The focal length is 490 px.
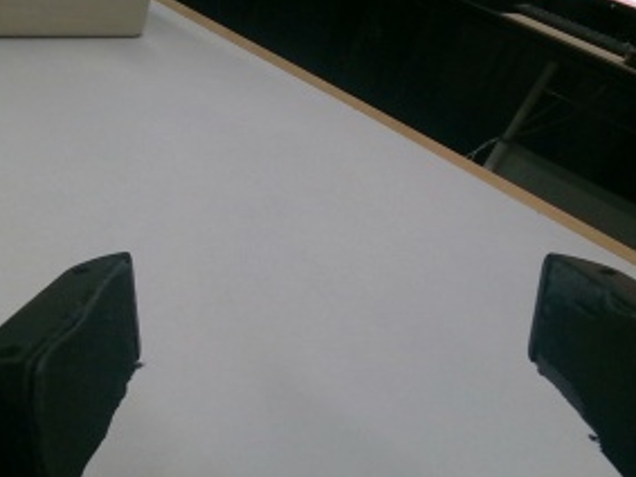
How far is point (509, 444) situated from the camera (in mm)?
210

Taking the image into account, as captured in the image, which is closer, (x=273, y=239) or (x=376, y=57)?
(x=273, y=239)

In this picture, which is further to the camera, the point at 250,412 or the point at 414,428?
the point at 414,428

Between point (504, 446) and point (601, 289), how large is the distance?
0.492 feet

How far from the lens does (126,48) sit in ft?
1.397

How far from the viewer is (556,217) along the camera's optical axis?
490mm

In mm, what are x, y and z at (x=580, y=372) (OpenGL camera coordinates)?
(46, -23, -88)

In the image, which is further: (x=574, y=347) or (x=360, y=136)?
(x=360, y=136)

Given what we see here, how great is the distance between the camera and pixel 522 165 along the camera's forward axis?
5.522ft

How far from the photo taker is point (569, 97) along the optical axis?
157.1 cm

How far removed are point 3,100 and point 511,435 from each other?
334 millimetres

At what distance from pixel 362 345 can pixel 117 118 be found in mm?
222

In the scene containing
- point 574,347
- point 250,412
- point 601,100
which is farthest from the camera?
point 601,100

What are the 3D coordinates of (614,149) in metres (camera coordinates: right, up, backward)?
(0.917, 0.275, -1.565)

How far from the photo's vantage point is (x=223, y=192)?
290 millimetres

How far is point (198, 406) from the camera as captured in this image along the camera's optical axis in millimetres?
172

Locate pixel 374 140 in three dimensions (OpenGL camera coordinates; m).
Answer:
(0.050, 0.088, -0.446)

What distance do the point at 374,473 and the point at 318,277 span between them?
0.104 meters

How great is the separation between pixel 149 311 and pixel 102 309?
13.0cm

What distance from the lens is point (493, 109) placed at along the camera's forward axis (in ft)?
5.683

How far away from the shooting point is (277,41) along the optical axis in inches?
61.60

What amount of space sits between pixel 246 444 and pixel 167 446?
1.06 inches

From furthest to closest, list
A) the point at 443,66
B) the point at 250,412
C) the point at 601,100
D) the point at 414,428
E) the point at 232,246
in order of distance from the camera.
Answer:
the point at 443,66, the point at 601,100, the point at 232,246, the point at 414,428, the point at 250,412
